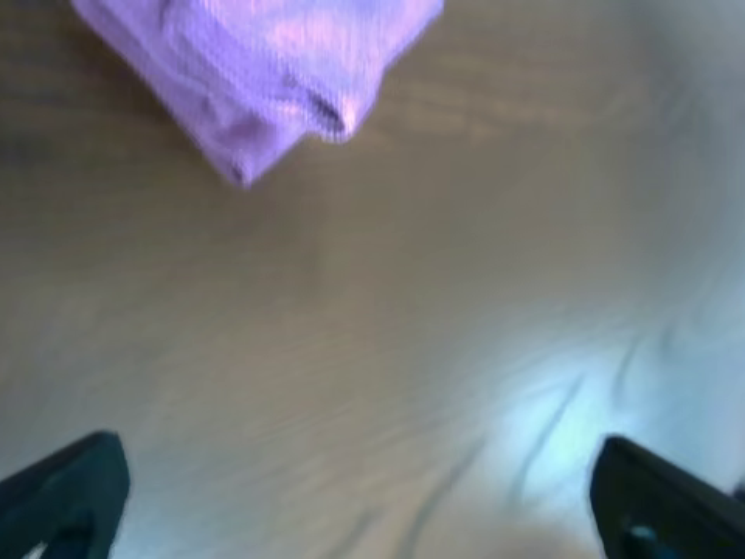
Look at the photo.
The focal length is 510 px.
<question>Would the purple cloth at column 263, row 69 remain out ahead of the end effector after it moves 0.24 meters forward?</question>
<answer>Nope.</answer>
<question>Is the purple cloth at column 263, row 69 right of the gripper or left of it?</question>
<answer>Left, judging by the image.</answer>
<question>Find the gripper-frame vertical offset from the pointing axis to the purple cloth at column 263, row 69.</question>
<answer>Move 0.060 meters up.</answer>
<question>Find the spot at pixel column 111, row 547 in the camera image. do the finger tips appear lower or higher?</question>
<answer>The finger tips are higher in the camera image.</answer>
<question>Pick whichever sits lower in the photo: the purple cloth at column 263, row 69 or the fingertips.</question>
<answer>In the photo, the fingertips appear lower than the purple cloth at column 263, row 69.</answer>
